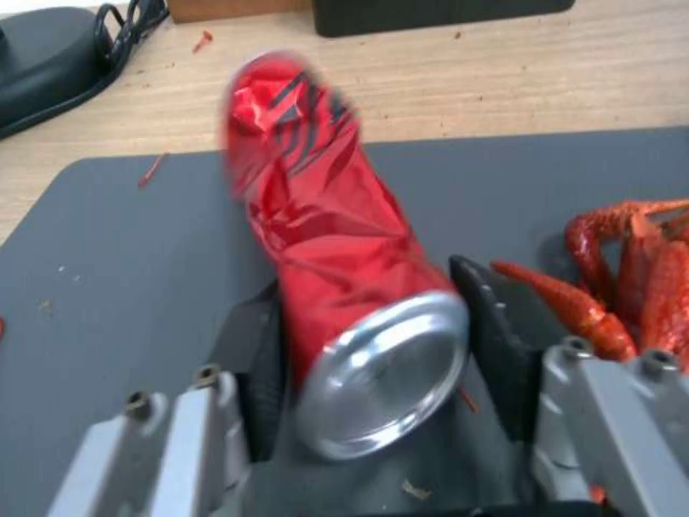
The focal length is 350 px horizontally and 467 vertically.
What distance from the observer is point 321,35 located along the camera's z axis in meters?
0.305

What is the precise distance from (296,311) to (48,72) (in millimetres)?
300

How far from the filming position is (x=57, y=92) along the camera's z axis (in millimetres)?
272

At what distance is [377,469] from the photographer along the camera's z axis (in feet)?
0.362

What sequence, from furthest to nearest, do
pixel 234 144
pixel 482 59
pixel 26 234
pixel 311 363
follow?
pixel 482 59 > pixel 26 234 > pixel 234 144 > pixel 311 363

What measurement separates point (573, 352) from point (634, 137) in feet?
0.555

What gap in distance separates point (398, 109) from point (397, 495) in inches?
7.05

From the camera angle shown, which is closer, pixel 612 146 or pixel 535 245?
pixel 535 245

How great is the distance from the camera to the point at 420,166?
0.634 ft

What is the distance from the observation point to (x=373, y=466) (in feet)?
0.362

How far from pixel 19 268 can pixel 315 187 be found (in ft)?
0.566

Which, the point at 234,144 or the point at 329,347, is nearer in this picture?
the point at 329,347

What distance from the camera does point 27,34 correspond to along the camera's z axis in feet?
0.995

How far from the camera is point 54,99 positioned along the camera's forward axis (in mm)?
272

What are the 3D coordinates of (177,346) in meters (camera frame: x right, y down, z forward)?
(-0.069, 0.026, 0.145)

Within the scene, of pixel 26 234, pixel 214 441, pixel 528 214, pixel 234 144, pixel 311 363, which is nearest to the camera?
pixel 214 441

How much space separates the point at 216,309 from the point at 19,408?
80mm

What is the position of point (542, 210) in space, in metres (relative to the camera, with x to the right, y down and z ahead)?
(0.095, -0.019, 0.167)

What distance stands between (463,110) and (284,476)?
0.626ft

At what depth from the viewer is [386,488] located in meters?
0.108

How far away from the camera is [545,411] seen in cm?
7.9

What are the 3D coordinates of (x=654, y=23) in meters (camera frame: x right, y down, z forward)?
(0.235, -0.136, 0.262)

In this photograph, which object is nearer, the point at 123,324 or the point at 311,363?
the point at 311,363
